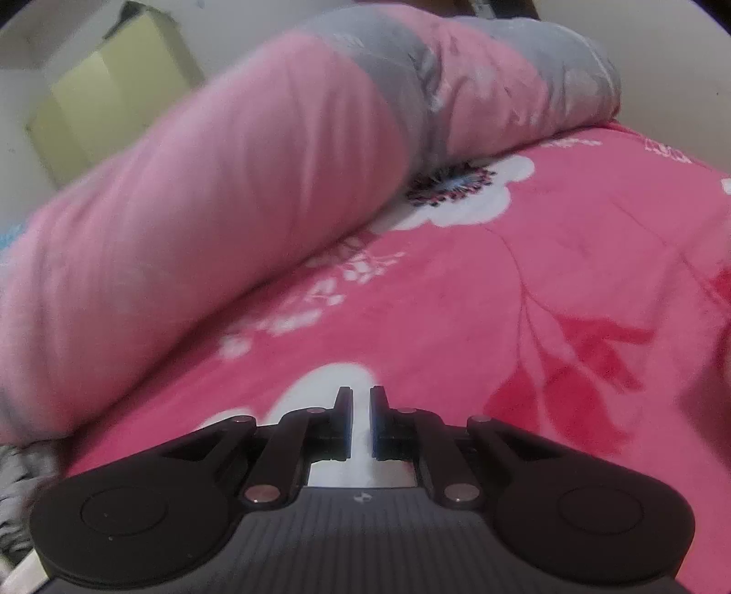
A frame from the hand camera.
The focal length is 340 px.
* **the pink bedspread near (526, 297) or the pale yellow-green cabinet near (109, 96) farther away:** the pale yellow-green cabinet
* **the spot at pixel (431, 478) distance from lens:** 6.1 centimetres
* **the pink bedspread near (526, 297) ↔ the pale yellow-green cabinet near (109, 96) distance:** 204.2 centimetres
* **3D distance between the spot at pixel (171, 170) and the spot at pixel (315, 107):** 14.2 centimetres
